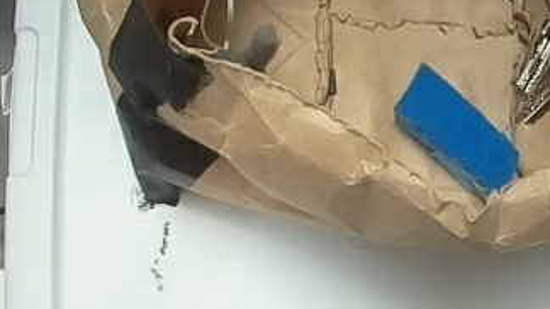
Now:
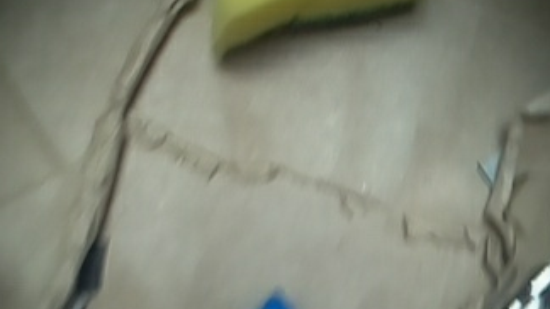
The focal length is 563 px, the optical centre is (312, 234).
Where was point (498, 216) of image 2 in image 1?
[519, 11]
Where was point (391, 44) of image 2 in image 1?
out of view
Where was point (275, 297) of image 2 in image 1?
[422, 65]
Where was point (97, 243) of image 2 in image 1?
[332, 69]
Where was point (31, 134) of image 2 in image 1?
[286, 30]
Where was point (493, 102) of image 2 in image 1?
out of view
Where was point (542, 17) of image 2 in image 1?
out of view
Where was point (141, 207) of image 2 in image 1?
[345, 51]
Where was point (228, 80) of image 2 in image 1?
out of view
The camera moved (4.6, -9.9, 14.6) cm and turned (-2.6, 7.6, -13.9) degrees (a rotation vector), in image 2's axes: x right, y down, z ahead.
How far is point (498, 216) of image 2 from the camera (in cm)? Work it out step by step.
Match in image 1: (519, 11)
Lens distortion: small
With the camera's turn undone = (519, 11) rotated by (2.6, -7.6, 13.9) degrees = (489, 38)
Disparity in y = 38 − 216 = -178 px
Pixels from centre = 38 − 234 = -196 px
Depth = (focal length × move down − pixels from centre × move ahead) ÷ disparity = (563 × (-9.9) − (-196) × 14.6) ÷ (-178) = (-5573.7 − (-2861.6)) ÷ (-178) = -2712.1 ÷ (-178) = 15.2 cm
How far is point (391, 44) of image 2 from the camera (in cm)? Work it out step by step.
Match in image 1: out of view, so can't triangulate
Depth by eye ≈ 15.1 cm
